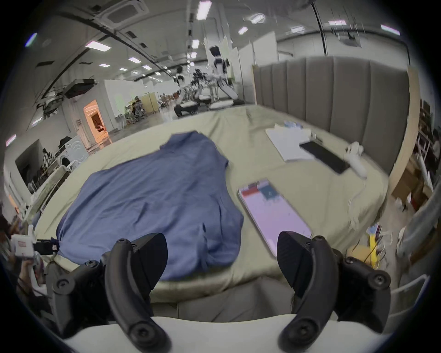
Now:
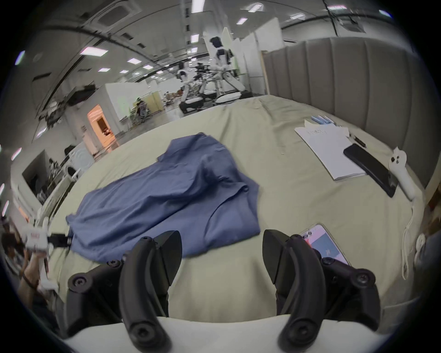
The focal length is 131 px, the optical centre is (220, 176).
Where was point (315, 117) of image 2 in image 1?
[286, 122]
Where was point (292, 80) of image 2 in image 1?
[274, 92]
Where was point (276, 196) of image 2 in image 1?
[240, 168]
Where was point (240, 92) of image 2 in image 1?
[232, 100]
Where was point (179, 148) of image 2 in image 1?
[176, 140]
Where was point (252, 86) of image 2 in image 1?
[245, 95]
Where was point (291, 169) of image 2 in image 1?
[254, 154]
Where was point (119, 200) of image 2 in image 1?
[126, 175]
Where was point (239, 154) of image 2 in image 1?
[220, 146]
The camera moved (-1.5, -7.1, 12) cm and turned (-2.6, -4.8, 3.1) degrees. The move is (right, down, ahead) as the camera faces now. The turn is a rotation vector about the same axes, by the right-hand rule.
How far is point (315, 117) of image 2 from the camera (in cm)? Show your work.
Match in image 1: (286, 122)
Lens distortion: too large to triangulate
Depth by eye ~ 37.1 cm
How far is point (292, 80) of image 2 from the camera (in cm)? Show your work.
Match in image 1: (274, 92)
Lens distortion: too large to triangulate
Depth by eye ~ 52.2 cm
